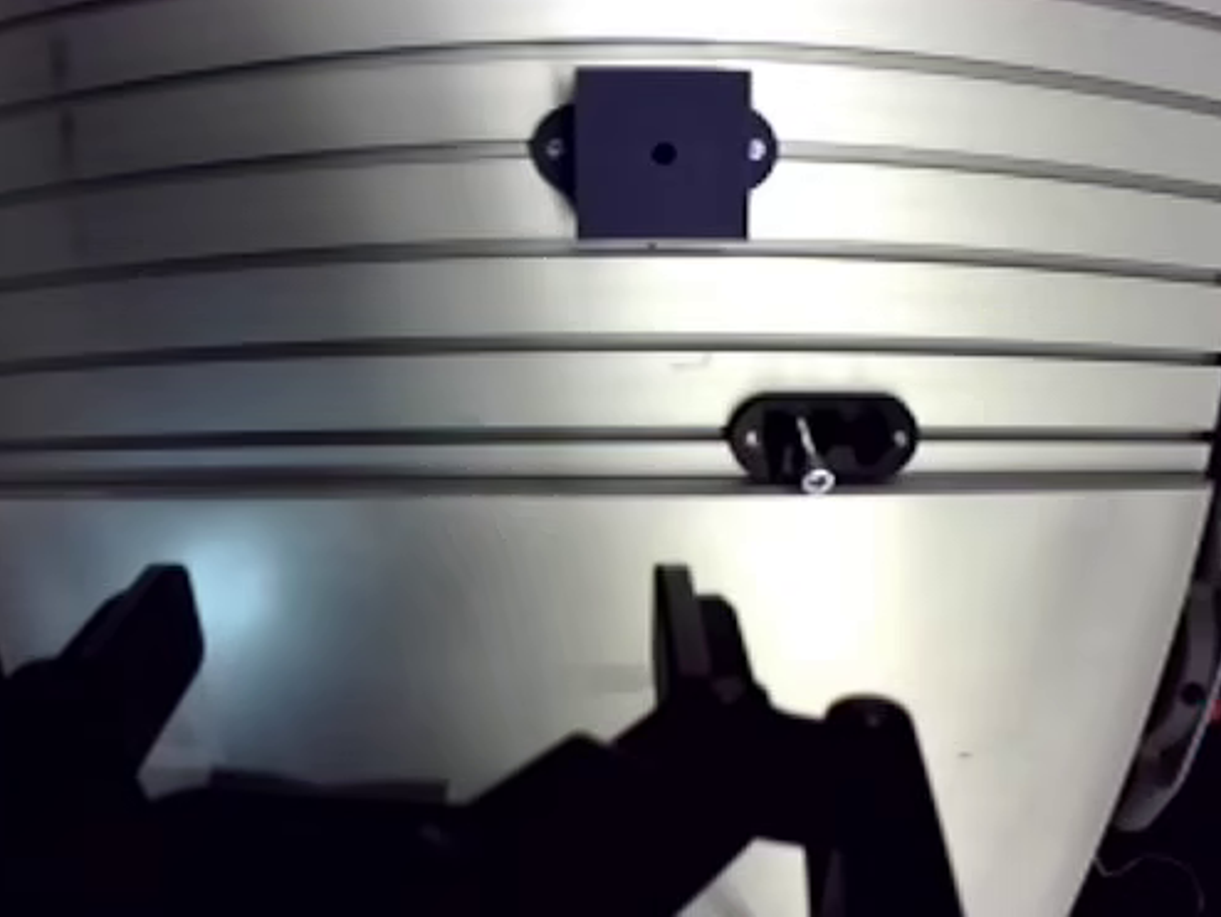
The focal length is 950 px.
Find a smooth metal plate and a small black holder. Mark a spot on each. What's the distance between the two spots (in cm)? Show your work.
Smooth metal plate: pixel (109, 48), depth ≈ 41.8 cm
Small black holder: pixel (653, 149), depth ≈ 37.9 cm
Offset across the image ≈ 29.5 cm
Depth offset = 41.8 − 37.9 = 3.9 cm
Straight-line distance = √(offset across the image² + depth offset²) = √(29.5² + 3.9²) = 29.8 cm
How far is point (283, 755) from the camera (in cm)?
57.4
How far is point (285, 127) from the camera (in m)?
0.44
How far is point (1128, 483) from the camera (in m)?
0.50
